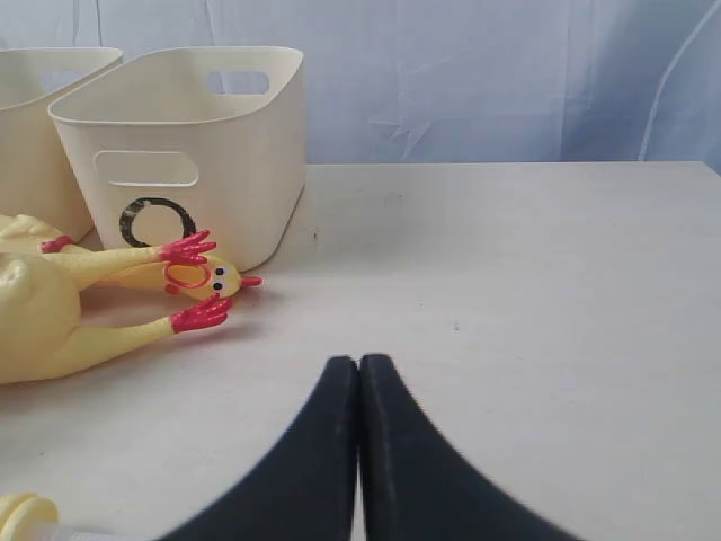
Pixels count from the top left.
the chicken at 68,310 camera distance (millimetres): 374
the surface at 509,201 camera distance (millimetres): 606
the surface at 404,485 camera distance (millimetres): 70
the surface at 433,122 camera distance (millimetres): 782
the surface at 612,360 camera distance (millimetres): 395
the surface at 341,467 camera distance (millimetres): 77
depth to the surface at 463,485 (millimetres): 70
